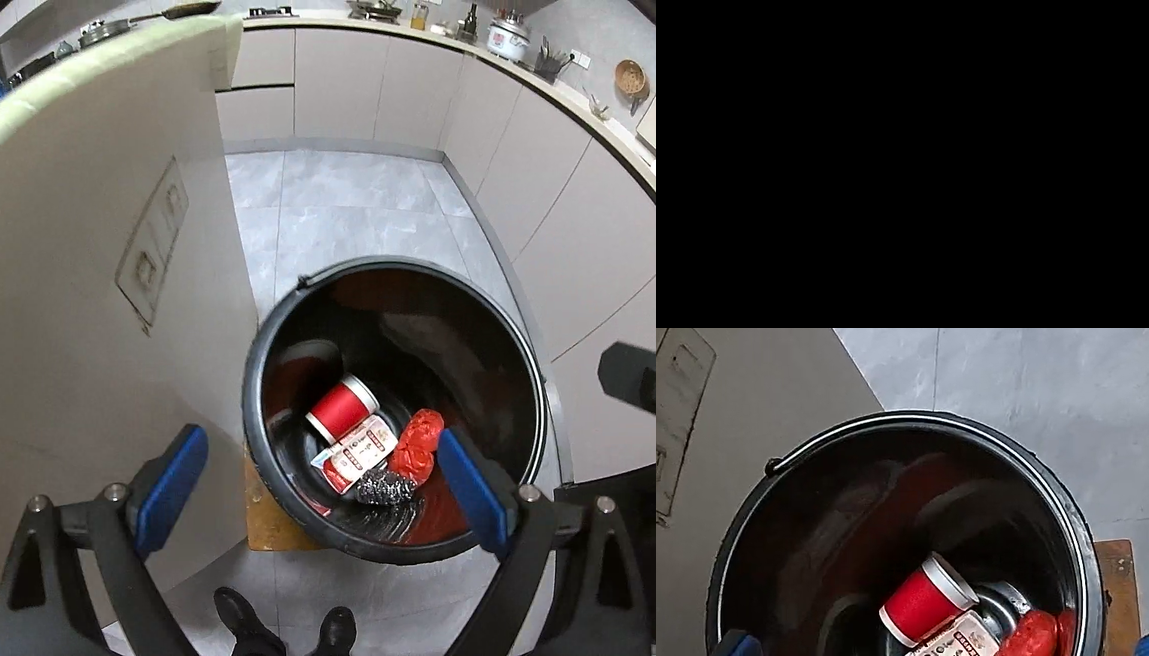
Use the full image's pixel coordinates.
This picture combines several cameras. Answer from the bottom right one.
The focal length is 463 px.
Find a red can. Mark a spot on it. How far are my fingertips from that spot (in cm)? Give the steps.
Where the fingertips would meet: pixel (949, 632), depth ≈ 12.9 cm
Red can: pixel (920, 602), depth ≈ 43.7 cm
Forward = object depth − fingertip depth = 43.7 − 12.9 = 30.8 cm
Right of the fingertips ≈ -2.6 cm
Down from the fingertips ≈ 5.8 cm
Straight-line distance = √(forward² + right² + down²) = √(30.8² + (-2.6)² + 5.8²) = 31.4 cm
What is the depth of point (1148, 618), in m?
0.820
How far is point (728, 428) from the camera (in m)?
0.456
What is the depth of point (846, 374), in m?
0.761
